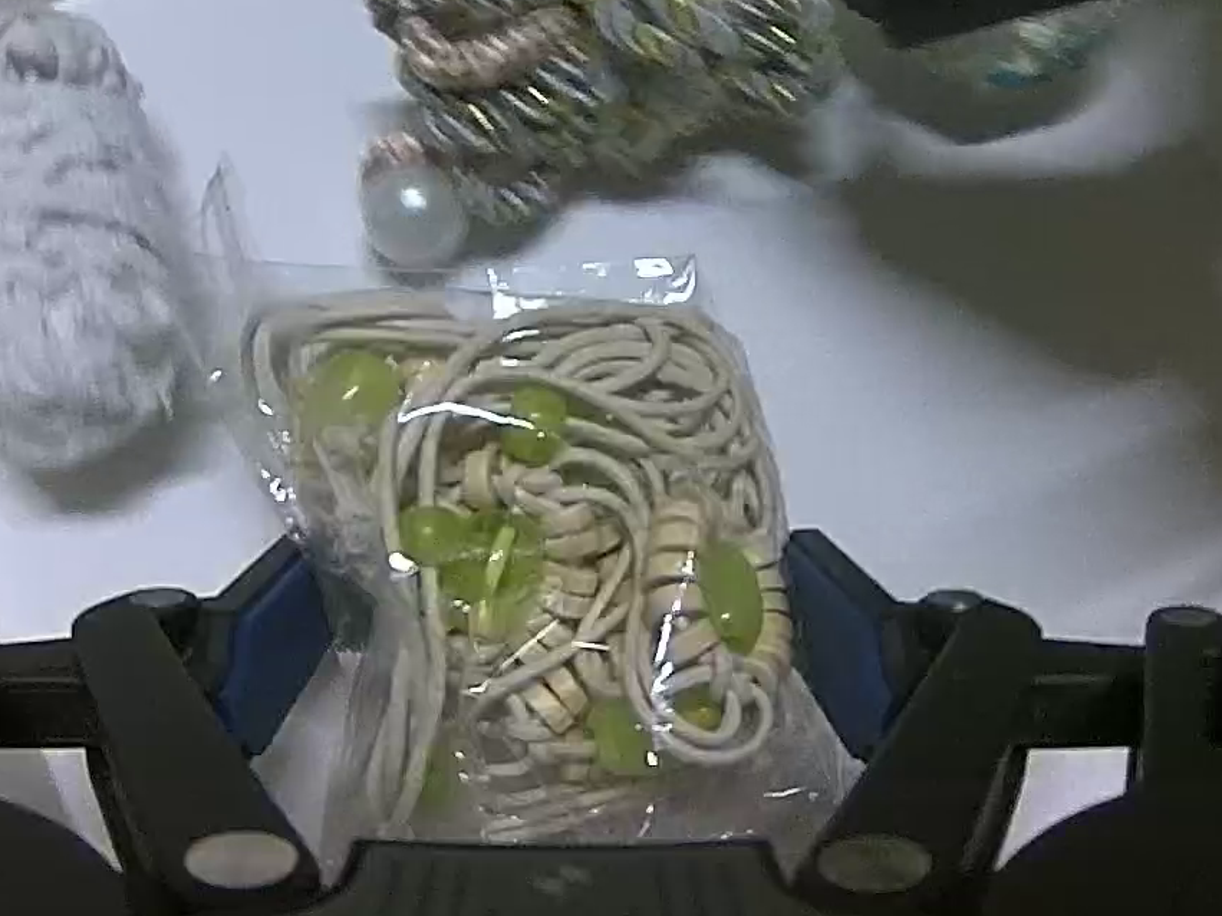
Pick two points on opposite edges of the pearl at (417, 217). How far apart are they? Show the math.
True size ≈ 1.9 cm
Opposite edges: (362, 217), (467, 217)
Size in pixels = 467 - 362 = 105 px
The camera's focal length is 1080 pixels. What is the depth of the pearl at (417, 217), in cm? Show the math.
Depth = focal length * true size / size in pixels = 1080 * 1.9 / 105 = 19.5 cm
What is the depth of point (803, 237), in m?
0.22
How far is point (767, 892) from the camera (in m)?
0.06
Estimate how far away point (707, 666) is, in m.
0.12
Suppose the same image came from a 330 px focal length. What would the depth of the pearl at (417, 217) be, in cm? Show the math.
Depth = focal length * true size / size in pixels = 330 * 1.9 / 105 = 6.0 cm
